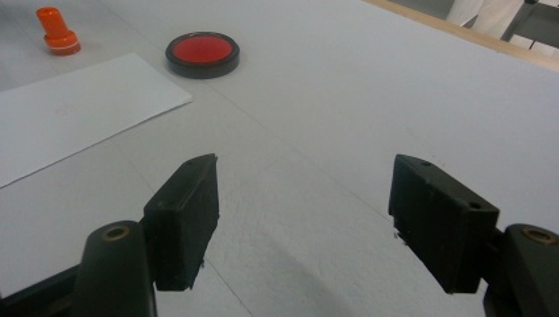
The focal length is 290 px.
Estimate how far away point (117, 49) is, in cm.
28.7
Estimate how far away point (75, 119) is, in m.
0.213
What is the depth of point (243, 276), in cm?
14.3
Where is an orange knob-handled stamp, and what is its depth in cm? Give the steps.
Position in the image: (61, 38)
Edge pixels: (43, 37), (65, 26)
Span in pixels = sqrt((65 - 43)^2 + (37 - 26)^2) = 25 px
Actual span: about 2.4 cm
Distance = focal length * actual span / span in pixels = 290 * 2.4 / 25 = 27.8 cm
